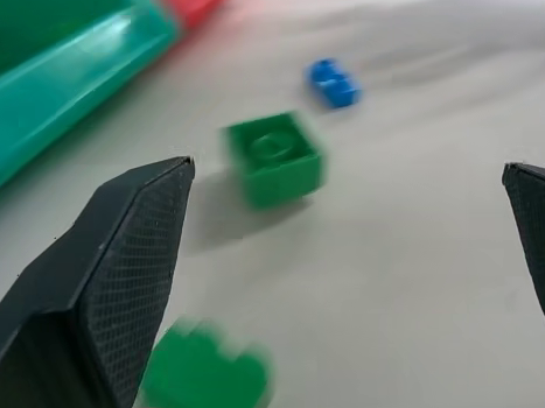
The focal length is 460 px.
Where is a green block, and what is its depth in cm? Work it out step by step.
Location: (277, 160)
Opposite edges: (264, 118), (291, 199)
Span in pixels = sqrt((291 - 264)^2 + (199 - 118)^2) = 85 px
True span ≈ 3.6 cm
Depth = focal length * true span / span in pixels = 460 * 3.6 / 85 = 19.5 cm
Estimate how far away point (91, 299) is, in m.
0.058
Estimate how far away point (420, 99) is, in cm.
24.1
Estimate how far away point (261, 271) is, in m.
0.159
